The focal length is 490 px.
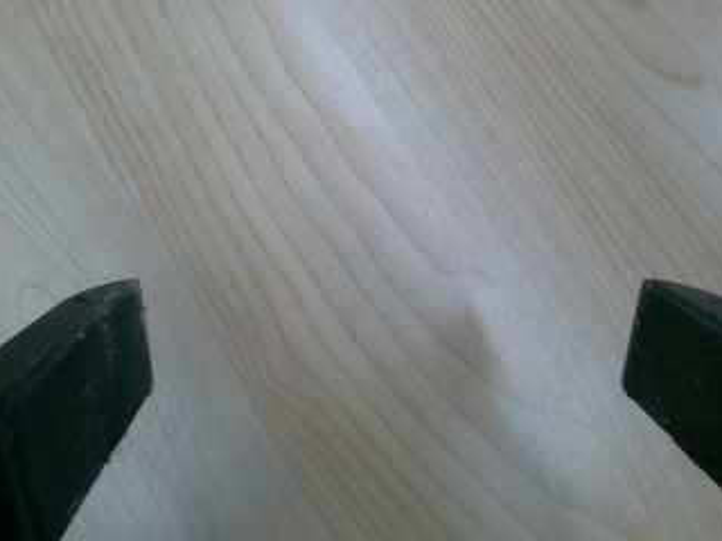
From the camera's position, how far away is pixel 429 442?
0.151 m

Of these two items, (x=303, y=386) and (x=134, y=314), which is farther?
(x=303, y=386)

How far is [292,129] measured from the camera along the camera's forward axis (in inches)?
6.34

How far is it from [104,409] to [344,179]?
0.104 meters

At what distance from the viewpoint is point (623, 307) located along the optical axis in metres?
0.156

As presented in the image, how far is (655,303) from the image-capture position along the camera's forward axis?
3.30 inches

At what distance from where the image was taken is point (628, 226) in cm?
15.8

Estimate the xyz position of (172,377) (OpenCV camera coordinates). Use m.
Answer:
(-0.060, 0.034, 0.153)

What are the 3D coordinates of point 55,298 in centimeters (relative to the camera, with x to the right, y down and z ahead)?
(-9.9, 0.9, 15.5)

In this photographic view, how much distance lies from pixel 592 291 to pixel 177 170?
0.139 metres

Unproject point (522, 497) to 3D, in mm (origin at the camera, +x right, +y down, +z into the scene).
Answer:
(49, 69, 150)

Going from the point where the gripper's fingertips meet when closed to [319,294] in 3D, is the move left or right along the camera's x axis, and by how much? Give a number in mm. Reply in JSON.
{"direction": "left", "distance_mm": 19}

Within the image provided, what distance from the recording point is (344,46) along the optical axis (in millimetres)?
164

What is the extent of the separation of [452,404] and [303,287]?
59 millimetres

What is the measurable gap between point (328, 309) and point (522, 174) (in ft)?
0.250

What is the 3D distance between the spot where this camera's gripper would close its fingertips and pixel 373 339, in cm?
4.5

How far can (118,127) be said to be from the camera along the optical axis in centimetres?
16.1

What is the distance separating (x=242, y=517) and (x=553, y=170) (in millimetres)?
147

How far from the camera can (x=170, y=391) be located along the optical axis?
0.152 m

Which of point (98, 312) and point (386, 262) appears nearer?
point (98, 312)

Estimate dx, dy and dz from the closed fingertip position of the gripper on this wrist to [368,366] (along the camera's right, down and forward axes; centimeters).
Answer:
(-0.3, 2.4, 4.1)

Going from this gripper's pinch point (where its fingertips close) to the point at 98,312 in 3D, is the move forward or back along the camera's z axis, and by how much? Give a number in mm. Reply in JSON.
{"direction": "back", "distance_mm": 37}

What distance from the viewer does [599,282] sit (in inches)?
6.16

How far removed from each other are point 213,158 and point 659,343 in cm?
13.4

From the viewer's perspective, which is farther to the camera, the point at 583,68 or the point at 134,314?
the point at 583,68
